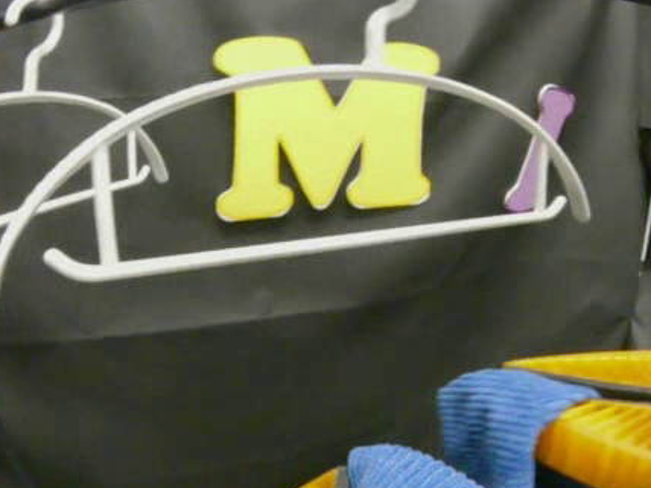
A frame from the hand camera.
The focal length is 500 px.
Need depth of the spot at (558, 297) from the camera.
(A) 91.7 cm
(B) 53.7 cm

A

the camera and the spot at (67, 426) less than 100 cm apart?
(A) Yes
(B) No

A

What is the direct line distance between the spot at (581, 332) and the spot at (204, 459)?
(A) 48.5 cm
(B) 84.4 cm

B

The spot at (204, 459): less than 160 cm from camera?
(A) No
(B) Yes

B

